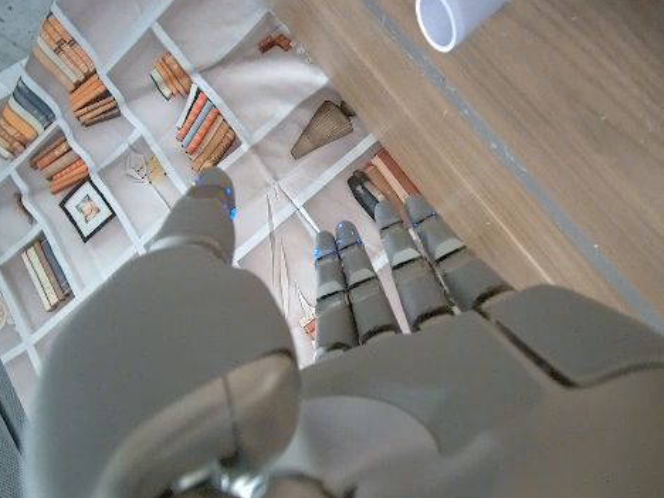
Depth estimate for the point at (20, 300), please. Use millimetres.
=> 689 millimetres
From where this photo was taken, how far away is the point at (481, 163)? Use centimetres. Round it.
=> 32 centimetres
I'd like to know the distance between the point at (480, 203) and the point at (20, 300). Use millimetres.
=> 913 millimetres
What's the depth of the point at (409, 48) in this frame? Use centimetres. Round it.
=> 30 centimetres
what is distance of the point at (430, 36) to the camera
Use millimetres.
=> 191 millimetres
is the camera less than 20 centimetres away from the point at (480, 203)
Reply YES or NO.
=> NO
